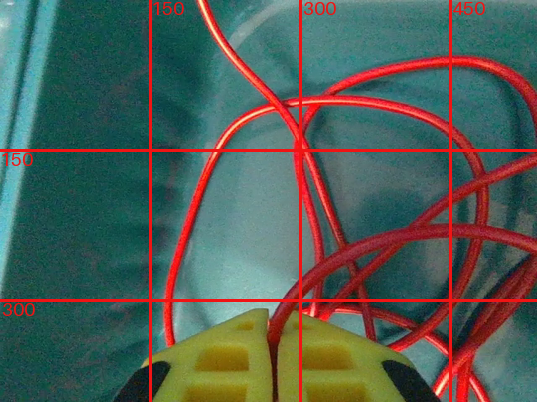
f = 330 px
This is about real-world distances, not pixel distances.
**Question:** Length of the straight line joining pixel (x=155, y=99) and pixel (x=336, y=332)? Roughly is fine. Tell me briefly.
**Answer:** 93 mm

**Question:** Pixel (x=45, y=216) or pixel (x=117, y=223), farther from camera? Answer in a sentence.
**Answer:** That would be pixel (x=117, y=223).

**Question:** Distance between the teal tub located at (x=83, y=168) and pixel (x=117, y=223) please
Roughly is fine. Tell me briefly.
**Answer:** About 23 mm.

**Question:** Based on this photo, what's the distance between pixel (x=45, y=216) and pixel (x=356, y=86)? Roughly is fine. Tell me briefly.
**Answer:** approx 106 mm

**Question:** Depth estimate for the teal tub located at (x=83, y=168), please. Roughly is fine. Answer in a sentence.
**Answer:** I'd say 94 mm.

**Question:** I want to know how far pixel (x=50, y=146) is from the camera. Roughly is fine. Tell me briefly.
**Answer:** Looks like 84 mm.

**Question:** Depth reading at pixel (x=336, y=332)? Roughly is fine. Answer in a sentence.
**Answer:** The depth is 75 mm.

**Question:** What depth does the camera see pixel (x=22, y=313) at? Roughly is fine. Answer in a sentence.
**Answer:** That's 85 mm.

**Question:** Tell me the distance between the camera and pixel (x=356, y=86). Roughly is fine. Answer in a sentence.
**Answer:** I'd estimate 117 mm.

